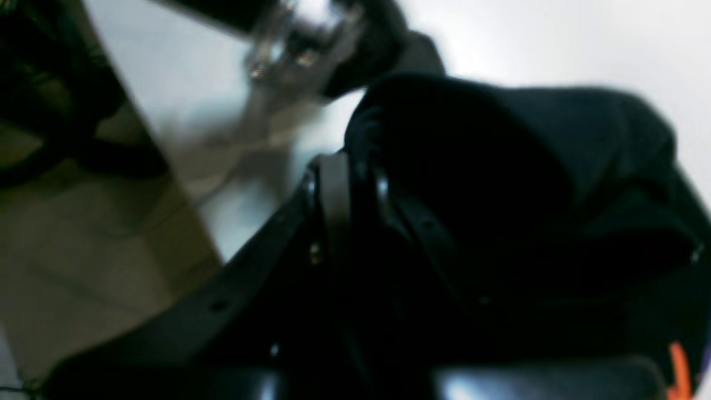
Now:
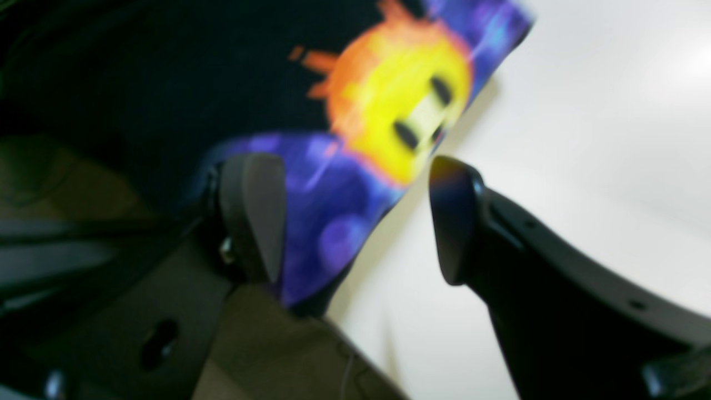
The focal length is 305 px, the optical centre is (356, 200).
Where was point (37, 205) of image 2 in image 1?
[132, 242]
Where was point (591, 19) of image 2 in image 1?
out of view
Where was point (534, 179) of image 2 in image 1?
out of view
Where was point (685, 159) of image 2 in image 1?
out of view
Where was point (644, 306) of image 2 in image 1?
on the gripper
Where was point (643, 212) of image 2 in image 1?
out of view
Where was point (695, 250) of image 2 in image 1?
out of view
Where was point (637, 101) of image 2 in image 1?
out of view
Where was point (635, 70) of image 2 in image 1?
out of view
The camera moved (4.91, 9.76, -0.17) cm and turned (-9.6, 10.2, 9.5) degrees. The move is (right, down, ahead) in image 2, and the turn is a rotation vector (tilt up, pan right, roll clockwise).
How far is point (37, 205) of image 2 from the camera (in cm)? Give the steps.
In image 1: (132, 242)
Lens distortion: small
Without the rotation = (132, 242) rotated by (9.6, -10.2, -9.5) degrees = (49, 240)
Parallax in y = 240 - 205 = 35 px
Pixels from centre = 240 - 200 = 40 px
Depth = (focal length · move down - pixels from centre · move ahead) / parallax = (305 · 9.76 - 40 · (-0.17)) / 35 = (2976.8 - (-6.8)) / 35 = 2983.6 / 35 = 85.2 cm
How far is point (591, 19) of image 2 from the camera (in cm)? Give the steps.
In image 1: out of view, so can't triangulate
Estimated depth ≈ 22.4 cm
